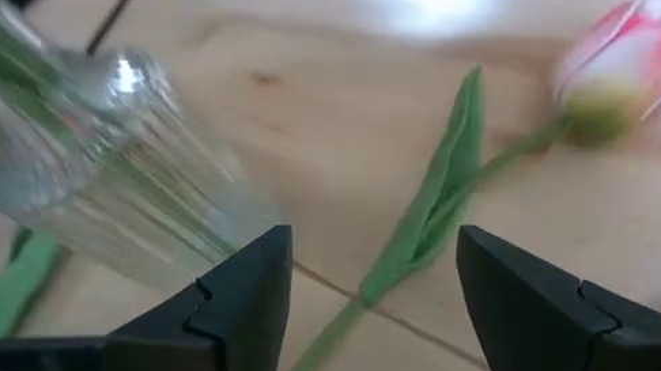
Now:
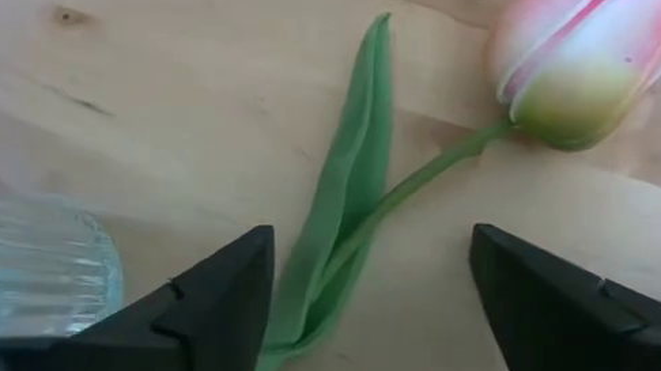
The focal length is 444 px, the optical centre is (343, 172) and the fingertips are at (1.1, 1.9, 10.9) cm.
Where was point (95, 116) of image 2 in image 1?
[281, 135]
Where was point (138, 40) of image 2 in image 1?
[311, 90]
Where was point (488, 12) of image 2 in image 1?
[549, 68]
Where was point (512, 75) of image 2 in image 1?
[559, 89]
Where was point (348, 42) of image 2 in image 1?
[453, 88]
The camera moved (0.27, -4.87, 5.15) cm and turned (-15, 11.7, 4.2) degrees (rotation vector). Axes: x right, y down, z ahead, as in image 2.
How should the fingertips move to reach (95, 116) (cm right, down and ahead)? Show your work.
In image 1: (281, 135)
Lens distortion: small
Without the rotation = (281, 135) rotated by (15, -11.7, -4.2) degrees = (170, 16)
Shift in y = 16 - 116 = -100 px
Pixels from centre = 16 - 172 = -156 px
Depth = (focal length · move down - pixels from centre · move ahead) / shift = (444 · (-4.87) - (-156) · 5.15) / (-100) = (-2162.28 - (-803.4)) / (-100) = -1358.88 / (-100) = 13.6 cm
Right of the camera = (x - centre x) · depth / focal length = (95 - 343) · 13.6 / 444 = -7.6 cm
Down from the camera = (y - centre y) · depth / focal length = (116 - 172) · 13.6 / 444 = -1.7 cm
From the fingertips = (right, down, depth) - fingertips = (-7.6, -1.7, 13.6) - (1.1, 1.9, 10.9) = (-8.7, -3.6, 2.7) cm
Is that point where the fingertips would close? no
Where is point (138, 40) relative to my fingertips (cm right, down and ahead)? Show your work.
In image 1: (311, 90)
Lens distortion: small
Without the rotation = (311, 90) rotated by (15, -11.7, -4.2) degrees = (198, -39)
Shift in y = -39 - 40 = -79 px
Pixels from centre = -39 - 172 = -211 px
Depth = (focal length · move down - pixels from centre · move ahead) / shift = (444 · (-4.87) - (-211) · 5.15) / (-79) = (-2162.28 - (-1086.65)) / (-79) = -1075.63 / (-79) = 13.6 cm
Right of the camera = (x - centre x) · depth / focal length = (138 - 343) · 13.6 / 444 = -6.3 cm
Down from the camera = (y - centre y) · depth / focal length = (40 - 172) · 13.6 / 444 = -4.0 cm
From the fingertips = (right, down, depth) - fingertips = (-6.3, -4.0, 13.6) - (1.1, 1.9, 10.9) = (-7.4, -5.9, 2.7) cm
Is that point where the fingertips would close? no
